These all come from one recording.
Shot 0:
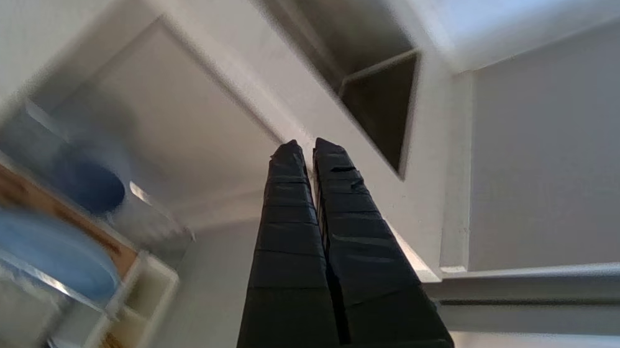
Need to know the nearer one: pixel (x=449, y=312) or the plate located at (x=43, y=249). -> Closer: the plate located at (x=43, y=249)
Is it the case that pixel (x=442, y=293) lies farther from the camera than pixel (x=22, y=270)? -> Yes
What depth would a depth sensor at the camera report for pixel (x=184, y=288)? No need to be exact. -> I'd estimate 686 millimeters.
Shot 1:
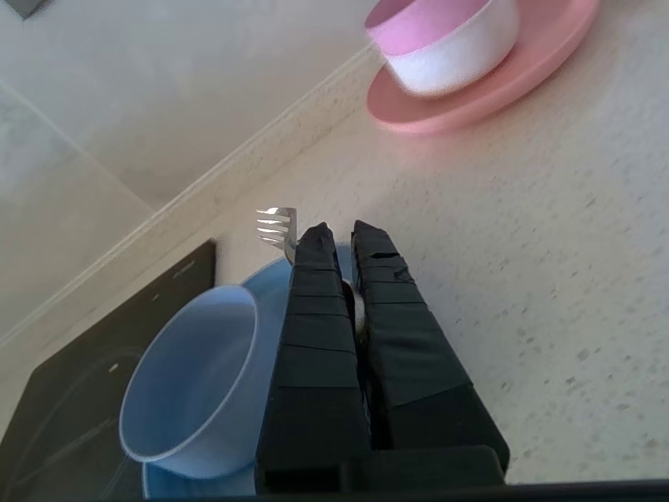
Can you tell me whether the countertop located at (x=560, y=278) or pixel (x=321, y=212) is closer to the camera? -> The countertop located at (x=560, y=278), by the look of it.
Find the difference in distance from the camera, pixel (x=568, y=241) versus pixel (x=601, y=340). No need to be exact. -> Close to 36 millimeters.
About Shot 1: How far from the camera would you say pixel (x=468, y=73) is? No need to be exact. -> About 335 millimeters.
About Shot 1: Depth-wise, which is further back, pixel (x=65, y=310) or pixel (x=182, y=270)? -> That would be pixel (x=65, y=310).
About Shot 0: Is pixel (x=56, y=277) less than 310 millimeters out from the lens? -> No
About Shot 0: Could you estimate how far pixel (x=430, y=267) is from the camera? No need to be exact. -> 723 millimeters from the camera.
